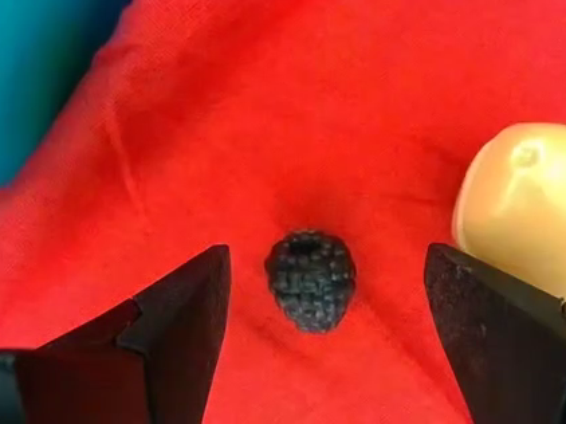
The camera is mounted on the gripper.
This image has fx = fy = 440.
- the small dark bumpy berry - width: 2.3 cm
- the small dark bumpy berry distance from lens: 11.7 cm
